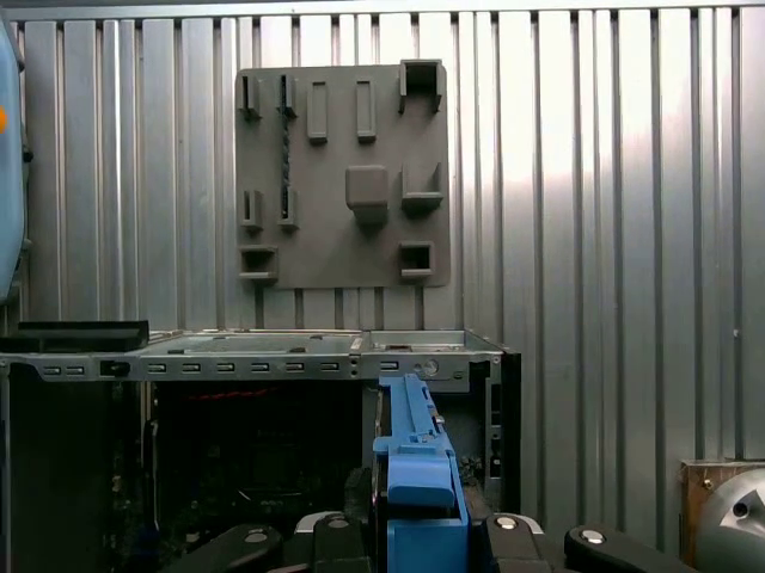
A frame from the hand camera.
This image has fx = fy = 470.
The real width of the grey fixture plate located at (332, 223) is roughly twenty-one centimetres.
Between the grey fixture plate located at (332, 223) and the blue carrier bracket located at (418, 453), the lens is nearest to the blue carrier bracket.
